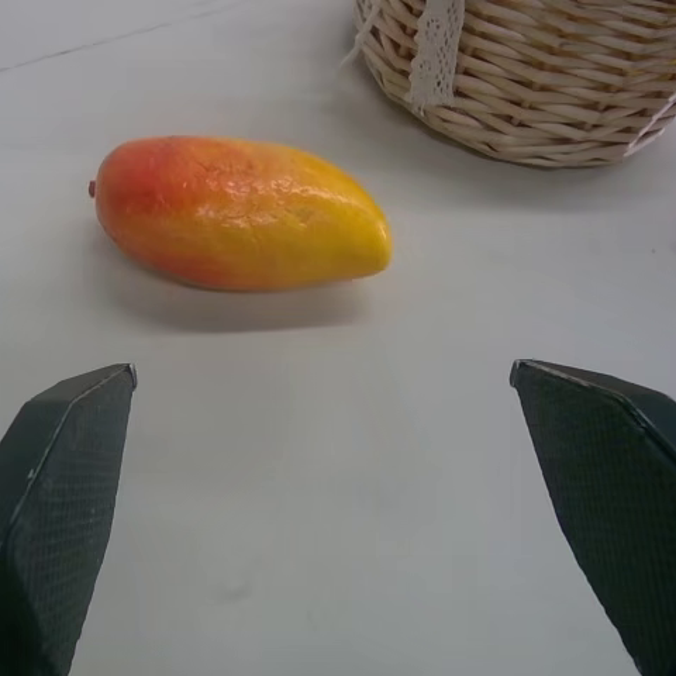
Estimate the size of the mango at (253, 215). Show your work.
True span ≈ 10.7 cm
Endpoints: (96, 206), (386, 223)
Span in the image = sqrt((386 - 96)^2 + (223 - 206)^2) = 290 px
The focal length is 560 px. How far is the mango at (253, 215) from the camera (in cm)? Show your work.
Depth = focal length * true span / span in the image = 560 * 10.7 / 290 = 20.7 cm
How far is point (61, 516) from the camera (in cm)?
6.6
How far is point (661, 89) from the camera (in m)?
0.233
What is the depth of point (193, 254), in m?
0.196
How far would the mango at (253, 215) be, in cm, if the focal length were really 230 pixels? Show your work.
Depth = focal length * true span / span in the image = 230 * 10.7 / 290 = 8.5 cm
